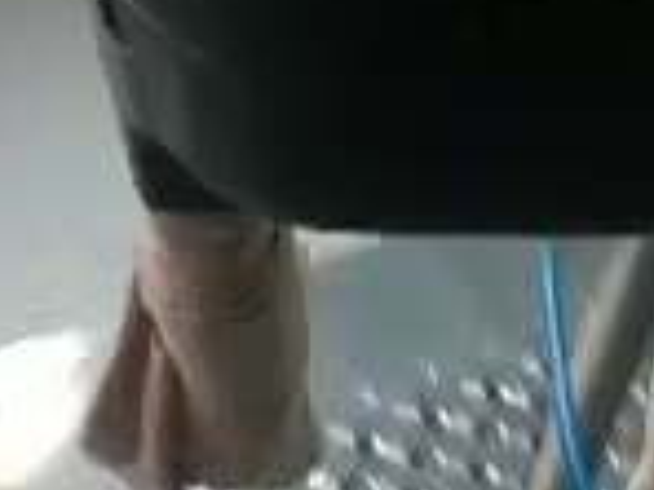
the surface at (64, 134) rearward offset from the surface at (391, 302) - 68mm
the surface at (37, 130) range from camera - 427mm
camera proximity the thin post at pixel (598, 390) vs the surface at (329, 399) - the thin post at pixel (598, 390)
